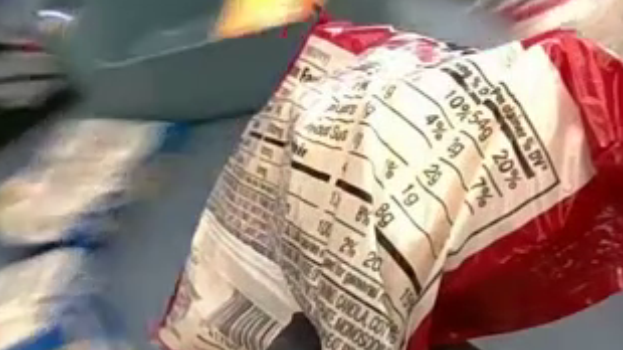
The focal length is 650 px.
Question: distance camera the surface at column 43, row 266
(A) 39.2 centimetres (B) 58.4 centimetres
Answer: A

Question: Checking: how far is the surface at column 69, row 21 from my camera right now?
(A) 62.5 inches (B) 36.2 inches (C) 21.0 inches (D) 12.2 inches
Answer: C

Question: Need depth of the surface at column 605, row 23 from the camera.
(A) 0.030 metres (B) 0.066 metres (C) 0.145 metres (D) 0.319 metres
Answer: D

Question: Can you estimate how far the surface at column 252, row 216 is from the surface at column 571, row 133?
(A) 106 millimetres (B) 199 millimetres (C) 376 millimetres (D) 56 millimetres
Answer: D

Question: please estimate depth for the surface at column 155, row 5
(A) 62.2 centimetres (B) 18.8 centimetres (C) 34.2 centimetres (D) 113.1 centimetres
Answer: A

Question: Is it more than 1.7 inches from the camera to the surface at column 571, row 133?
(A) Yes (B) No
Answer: A

